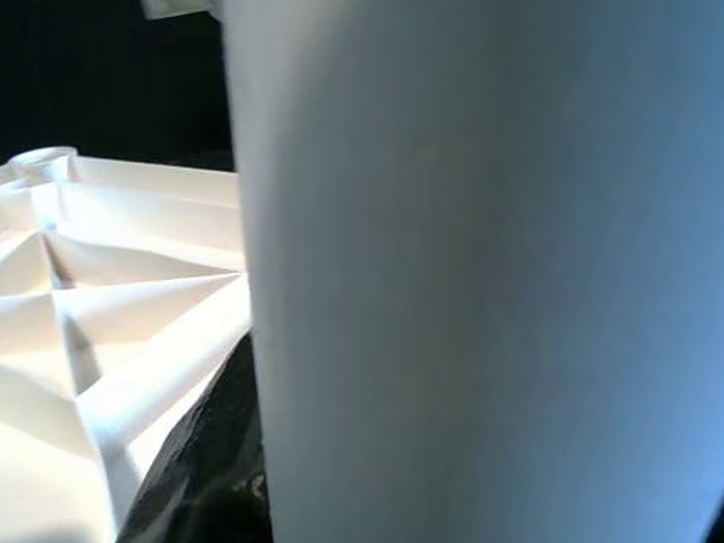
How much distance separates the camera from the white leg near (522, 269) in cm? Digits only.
4.8
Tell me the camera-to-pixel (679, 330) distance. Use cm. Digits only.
5.0
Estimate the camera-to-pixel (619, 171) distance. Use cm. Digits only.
4.5
